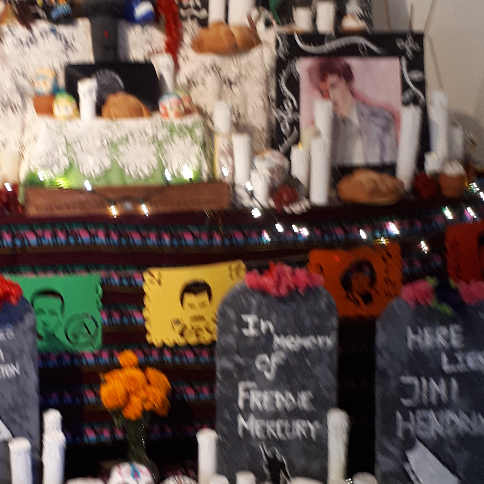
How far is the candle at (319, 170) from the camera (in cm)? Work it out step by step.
Endpoints: (320, 135), (319, 205)
Real size ≈ 19.8 cm
Apparent size = sqrt((320 - 319)^2 + (205 - 135)^2) = 70 px
Focal length ≈ 1110 px
Depth = focal length * real size / apparent size = 1110 * 19.8 / 70 = 314.0 cm
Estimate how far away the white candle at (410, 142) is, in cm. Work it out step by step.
Endpoints: (413, 104), (406, 190)
Real size ≈ 25.7 cm
Apparent size = sqrt((413 - 406)^2 + (190 - 104)^2) = 86 px
Depth = focal length * real size / apparent size = 1110 * 25.7 / 86 = 331.7 cm
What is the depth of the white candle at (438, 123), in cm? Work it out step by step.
Endpoints: (438, 89), (438, 166)
Real size ≈ 20.4 cm
Apparent size = 166 - 89 = 77 px
Depth = focal length * real size / apparent size = 1110 * 20.4 / 77 = 294.1 cm
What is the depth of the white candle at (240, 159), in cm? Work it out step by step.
Endpoints: (242, 132), (244, 187)
Real size ≈ 16.5 cm
Apparent size = sqrt((244 - 242)^2 + (187 - 132)^2) = 55 px
Depth = focal length * real size / apparent size = 1110 * 16.5 / 55 = 333.0 cm
